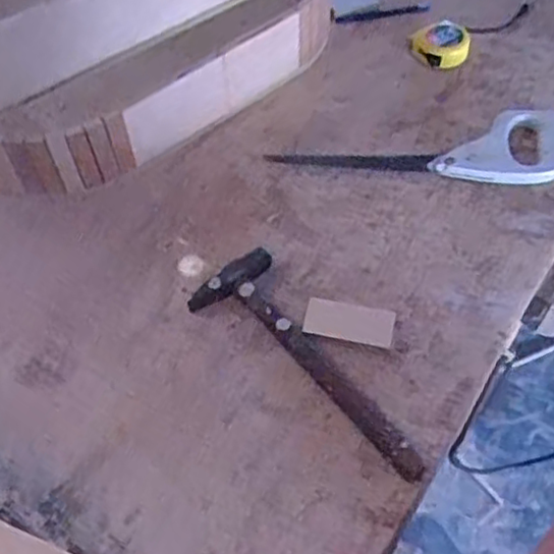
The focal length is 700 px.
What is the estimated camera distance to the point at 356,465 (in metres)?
0.640

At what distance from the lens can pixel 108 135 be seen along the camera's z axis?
763mm

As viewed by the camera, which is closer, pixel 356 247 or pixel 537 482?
pixel 356 247

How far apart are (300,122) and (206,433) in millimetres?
425

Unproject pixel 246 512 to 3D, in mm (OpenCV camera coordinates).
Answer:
(-27, 207, 627)

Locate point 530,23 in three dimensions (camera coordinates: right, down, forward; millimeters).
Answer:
(334, -334, 928)

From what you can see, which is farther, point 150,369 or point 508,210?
point 508,210

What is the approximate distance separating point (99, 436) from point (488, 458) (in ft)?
3.244

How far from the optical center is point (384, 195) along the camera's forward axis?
31.46 inches

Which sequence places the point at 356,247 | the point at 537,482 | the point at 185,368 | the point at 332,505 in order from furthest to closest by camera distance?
the point at 537,482 > the point at 356,247 > the point at 185,368 > the point at 332,505

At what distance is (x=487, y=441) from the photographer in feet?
4.727

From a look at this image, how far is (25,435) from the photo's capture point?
0.662m

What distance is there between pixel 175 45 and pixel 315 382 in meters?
0.469

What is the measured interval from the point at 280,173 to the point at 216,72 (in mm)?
135

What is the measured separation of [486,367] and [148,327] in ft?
1.114

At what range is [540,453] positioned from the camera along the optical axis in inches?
56.41

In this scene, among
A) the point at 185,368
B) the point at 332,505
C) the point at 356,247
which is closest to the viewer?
the point at 332,505

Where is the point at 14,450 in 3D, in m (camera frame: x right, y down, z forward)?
(-0.243, 0.161, 0.654)

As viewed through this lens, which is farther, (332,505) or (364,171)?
(364,171)

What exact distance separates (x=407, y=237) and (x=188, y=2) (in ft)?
1.258

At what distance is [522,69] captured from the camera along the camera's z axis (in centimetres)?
89.7

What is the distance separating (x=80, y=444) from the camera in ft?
2.156

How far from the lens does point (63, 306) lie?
0.743 meters
